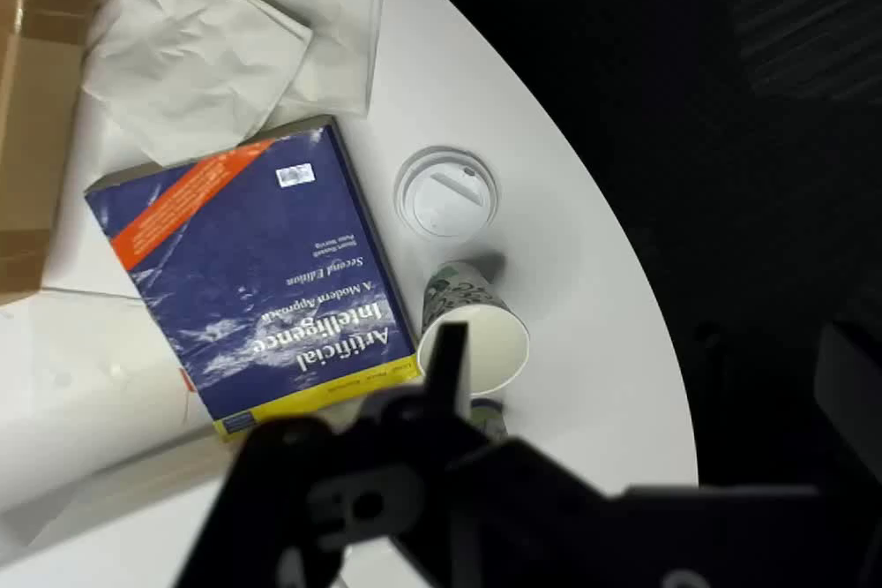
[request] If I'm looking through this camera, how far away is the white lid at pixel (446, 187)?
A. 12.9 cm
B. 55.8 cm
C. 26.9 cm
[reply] B. 55.8 cm
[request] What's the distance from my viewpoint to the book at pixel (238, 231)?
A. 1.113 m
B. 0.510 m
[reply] B. 0.510 m
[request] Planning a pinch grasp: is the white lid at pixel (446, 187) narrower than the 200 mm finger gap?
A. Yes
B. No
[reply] A. Yes
